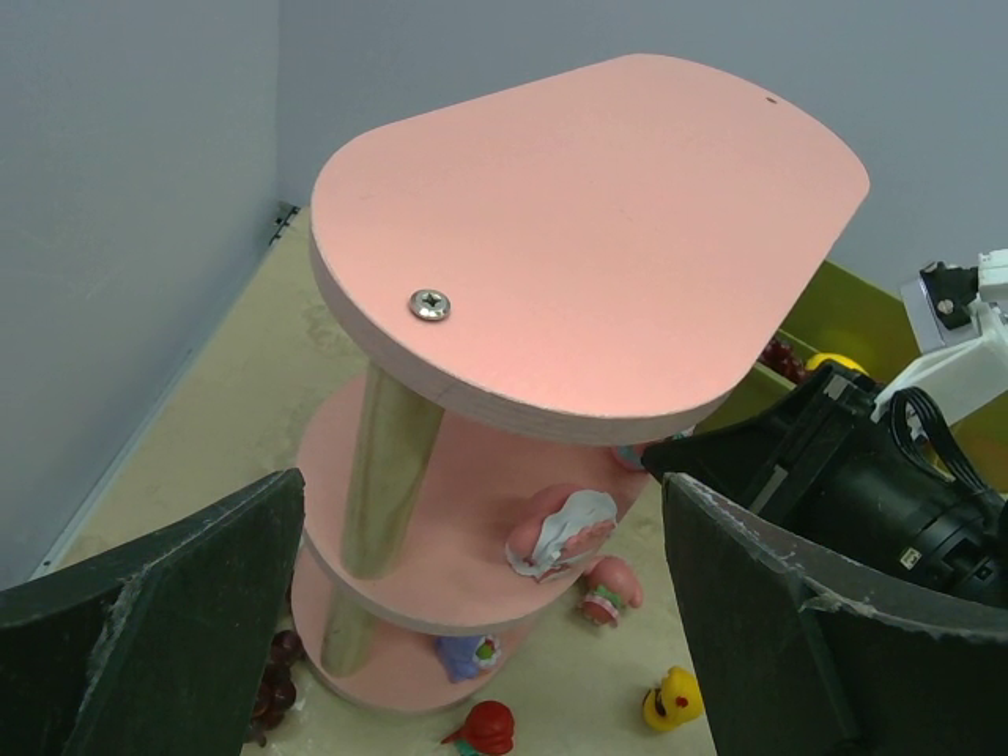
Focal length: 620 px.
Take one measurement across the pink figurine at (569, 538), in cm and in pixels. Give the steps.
True span: about 3.9 cm
Edges: (528, 514), (594, 552)
Apparent span = sqrt((594 - 528)^2 + (552 - 514)^2) = 76 px
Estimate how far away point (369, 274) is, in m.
0.193
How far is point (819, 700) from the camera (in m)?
0.075
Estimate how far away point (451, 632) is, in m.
0.302
